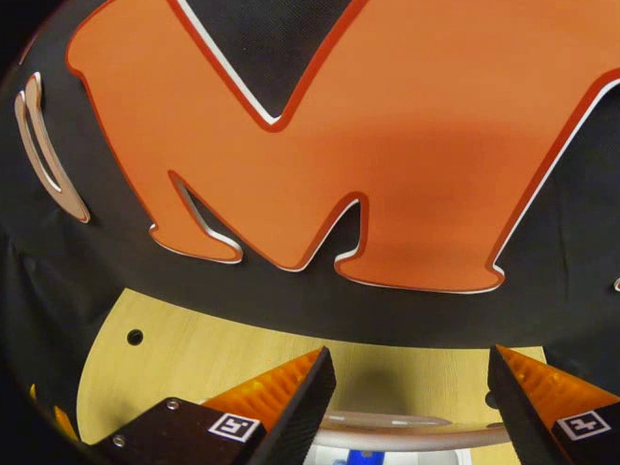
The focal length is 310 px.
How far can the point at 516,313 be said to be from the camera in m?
0.284

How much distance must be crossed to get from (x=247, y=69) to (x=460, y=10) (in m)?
0.094

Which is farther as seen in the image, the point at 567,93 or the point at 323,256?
the point at 323,256

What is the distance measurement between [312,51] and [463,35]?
61 millimetres

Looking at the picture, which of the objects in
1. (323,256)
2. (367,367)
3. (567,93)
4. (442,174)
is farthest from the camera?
(367,367)

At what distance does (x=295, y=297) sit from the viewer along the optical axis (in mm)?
356

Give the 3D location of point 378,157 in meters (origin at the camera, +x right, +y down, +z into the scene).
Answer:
(0.032, -0.042, 0.141)

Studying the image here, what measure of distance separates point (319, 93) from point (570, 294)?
317mm

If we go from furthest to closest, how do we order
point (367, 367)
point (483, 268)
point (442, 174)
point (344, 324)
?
point (367, 367), point (344, 324), point (483, 268), point (442, 174)

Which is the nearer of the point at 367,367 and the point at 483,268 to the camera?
the point at 483,268

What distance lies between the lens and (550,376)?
7.8 cm

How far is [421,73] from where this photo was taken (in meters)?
0.099

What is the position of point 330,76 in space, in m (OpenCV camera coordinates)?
(0.004, -0.074, 0.112)

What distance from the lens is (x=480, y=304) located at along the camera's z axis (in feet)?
0.895

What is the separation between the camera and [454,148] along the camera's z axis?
12.3cm

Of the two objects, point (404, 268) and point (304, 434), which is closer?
point (304, 434)

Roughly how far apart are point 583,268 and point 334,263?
0.736ft

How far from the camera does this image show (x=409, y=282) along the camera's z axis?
0.785 ft

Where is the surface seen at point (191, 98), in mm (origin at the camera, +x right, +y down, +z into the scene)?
(-70, -77, 137)

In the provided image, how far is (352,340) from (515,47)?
0.561 m

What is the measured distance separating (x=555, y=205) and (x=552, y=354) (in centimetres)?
60.2

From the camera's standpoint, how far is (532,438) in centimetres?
5.3

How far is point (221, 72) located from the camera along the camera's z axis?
0.121 metres
